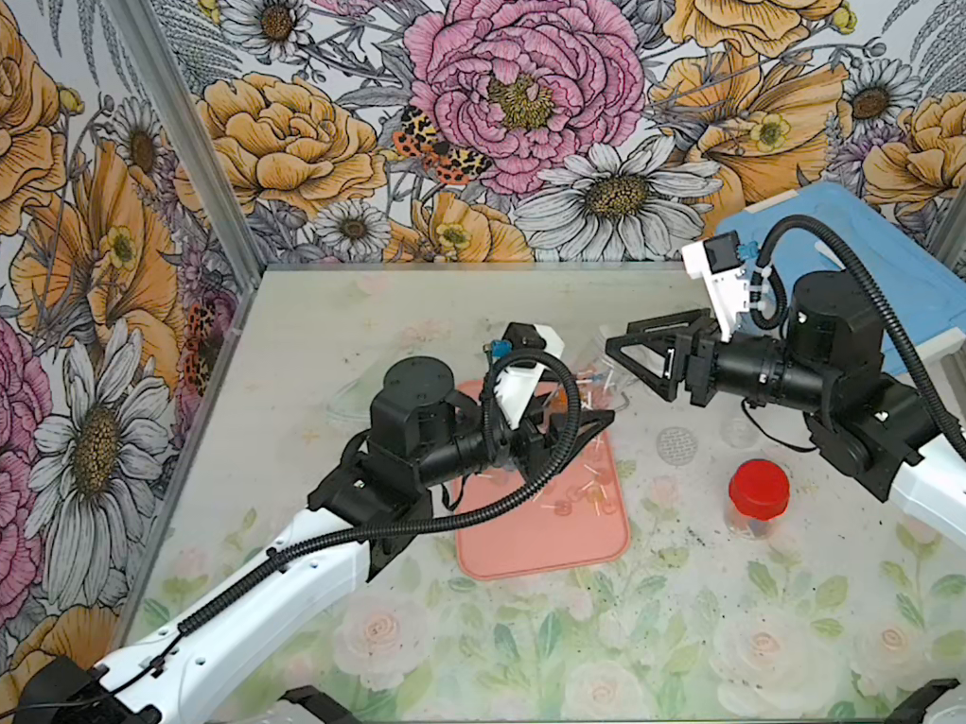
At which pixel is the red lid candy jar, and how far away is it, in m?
(759, 490), 0.874 m
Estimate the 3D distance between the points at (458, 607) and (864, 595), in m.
0.495
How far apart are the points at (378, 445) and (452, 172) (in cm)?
64.5
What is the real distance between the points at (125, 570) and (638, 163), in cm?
91.2
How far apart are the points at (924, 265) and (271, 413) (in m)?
0.957
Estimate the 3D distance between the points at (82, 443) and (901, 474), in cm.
87.1
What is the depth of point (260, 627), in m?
0.479
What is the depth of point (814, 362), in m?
0.576
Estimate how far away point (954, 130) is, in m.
1.080
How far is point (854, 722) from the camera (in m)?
0.795
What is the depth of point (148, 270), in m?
0.971
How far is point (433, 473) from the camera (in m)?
0.630
